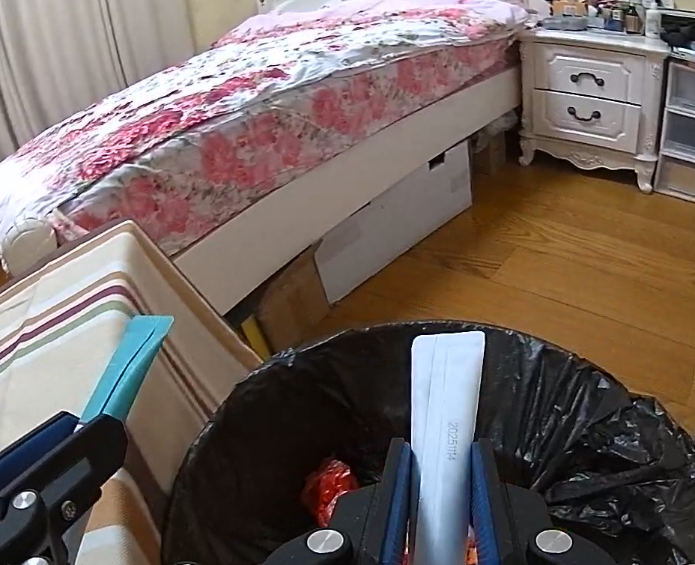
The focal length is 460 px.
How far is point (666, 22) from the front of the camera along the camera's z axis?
1.182 metres

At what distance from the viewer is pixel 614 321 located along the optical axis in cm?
98.1

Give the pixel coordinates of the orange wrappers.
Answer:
(331, 490)

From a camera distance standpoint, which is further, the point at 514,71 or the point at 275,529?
the point at 514,71

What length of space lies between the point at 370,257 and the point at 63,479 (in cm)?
120.2

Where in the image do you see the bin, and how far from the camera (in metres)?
(627, 455), 0.186 metres

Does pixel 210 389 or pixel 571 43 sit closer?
pixel 210 389

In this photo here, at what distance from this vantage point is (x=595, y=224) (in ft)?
4.315

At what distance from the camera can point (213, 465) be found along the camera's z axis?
0.266 m

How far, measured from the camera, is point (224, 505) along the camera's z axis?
26.0 cm

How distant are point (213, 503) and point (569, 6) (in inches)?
76.85

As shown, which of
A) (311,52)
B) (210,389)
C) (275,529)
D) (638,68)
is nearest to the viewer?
(275,529)

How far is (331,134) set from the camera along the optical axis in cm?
100.3

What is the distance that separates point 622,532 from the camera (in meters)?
0.168

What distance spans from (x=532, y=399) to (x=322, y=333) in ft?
3.084

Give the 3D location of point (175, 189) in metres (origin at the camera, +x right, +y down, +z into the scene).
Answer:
(-0.306, -0.167, 0.766)

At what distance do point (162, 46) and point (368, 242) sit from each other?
8.397ft

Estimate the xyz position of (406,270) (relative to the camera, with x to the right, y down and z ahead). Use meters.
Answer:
(0.166, -0.036, 1.311)

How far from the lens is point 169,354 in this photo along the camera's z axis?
332mm
